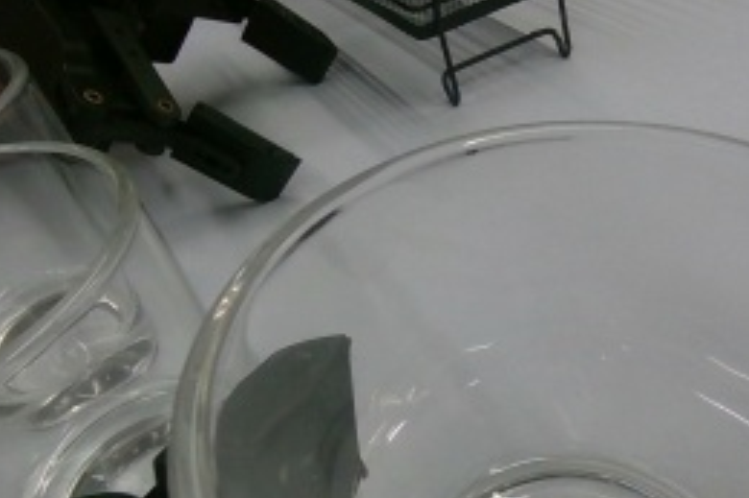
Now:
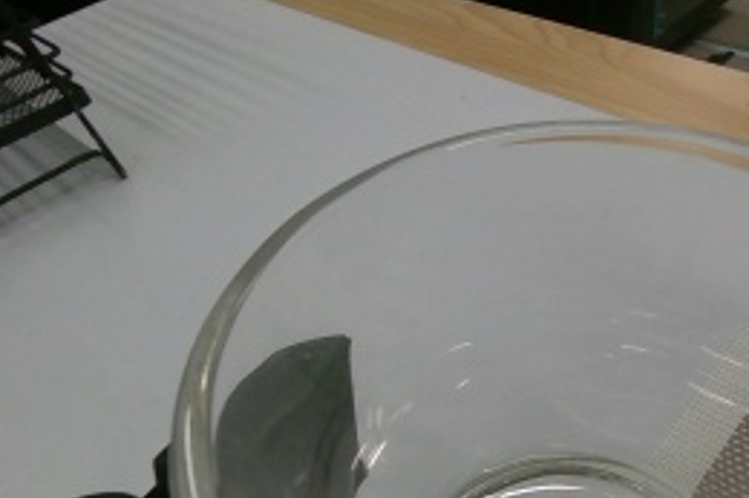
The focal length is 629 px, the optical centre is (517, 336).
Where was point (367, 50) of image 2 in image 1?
out of view
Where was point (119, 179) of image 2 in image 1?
[561, 58]
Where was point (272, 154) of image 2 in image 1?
[712, 52]
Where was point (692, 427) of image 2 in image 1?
out of view
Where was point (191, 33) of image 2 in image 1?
out of view
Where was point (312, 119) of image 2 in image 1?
[743, 28]
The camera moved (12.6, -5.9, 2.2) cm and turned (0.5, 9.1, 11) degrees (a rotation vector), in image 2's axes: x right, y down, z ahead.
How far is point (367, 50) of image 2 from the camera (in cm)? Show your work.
Match in image 1: out of view, so can't triangulate
Depth by eye ≈ 33.1 cm
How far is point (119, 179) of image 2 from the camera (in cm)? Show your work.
Match in image 1: (561, 58)
Lens distortion: small
Without the rotation = (561, 58) rotated by (-0.5, -9.1, -11) degrees = (408, 69)
Shift in x = 408 − 119 = 289 px
Pixels from centre = 408 − 517 = -109 px
Depth = (focal length × move right − pixels from centre × move ahead) ÷ shift = (629 × 12.6 − (-109) × 2.2) ÷ 289 = (7925.4 − (-239.8)) ÷ 289 = 8165.2 ÷ 289 = 28.3 cm
